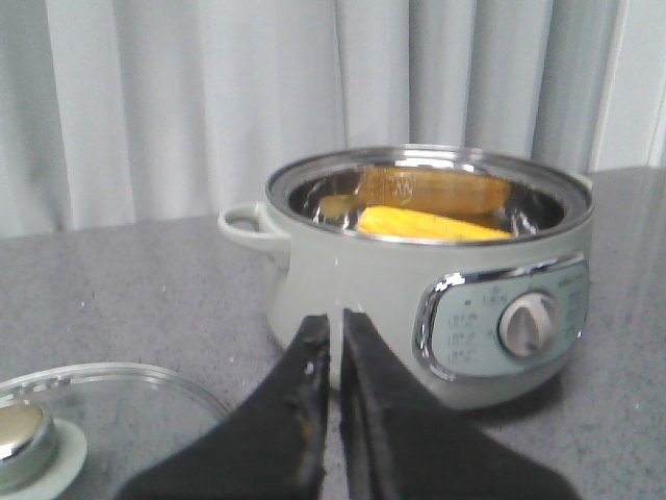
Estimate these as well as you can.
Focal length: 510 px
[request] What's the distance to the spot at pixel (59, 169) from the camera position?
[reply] 641 millimetres
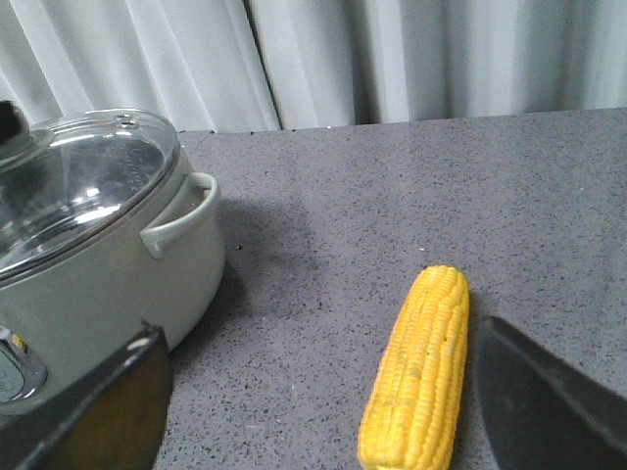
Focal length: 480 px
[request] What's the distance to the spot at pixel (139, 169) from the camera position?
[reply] 463 millimetres
